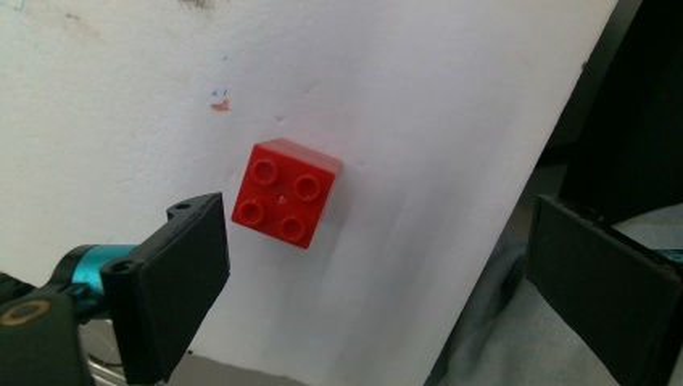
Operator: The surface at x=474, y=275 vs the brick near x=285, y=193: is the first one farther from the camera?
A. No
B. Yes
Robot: B.
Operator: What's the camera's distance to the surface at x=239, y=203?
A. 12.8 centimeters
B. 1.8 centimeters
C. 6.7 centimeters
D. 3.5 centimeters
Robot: A.
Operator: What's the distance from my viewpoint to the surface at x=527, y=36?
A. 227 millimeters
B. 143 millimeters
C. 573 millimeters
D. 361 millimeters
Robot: B.
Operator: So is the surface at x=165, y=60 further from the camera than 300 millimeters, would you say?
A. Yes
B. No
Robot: B.
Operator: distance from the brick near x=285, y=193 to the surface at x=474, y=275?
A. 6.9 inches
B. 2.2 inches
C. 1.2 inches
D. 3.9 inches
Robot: D.
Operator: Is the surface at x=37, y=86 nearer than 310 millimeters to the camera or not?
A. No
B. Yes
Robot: B.
